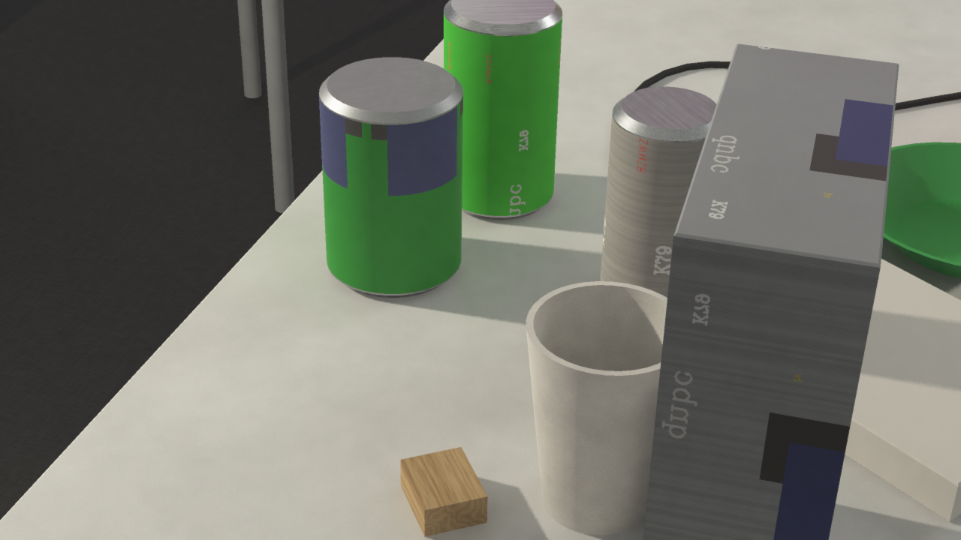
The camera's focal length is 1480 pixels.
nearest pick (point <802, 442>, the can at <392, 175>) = point <802, 442>
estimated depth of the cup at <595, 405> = 23.3 inches
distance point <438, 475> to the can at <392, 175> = 6.8 inches
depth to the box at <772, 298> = 17.4 inches
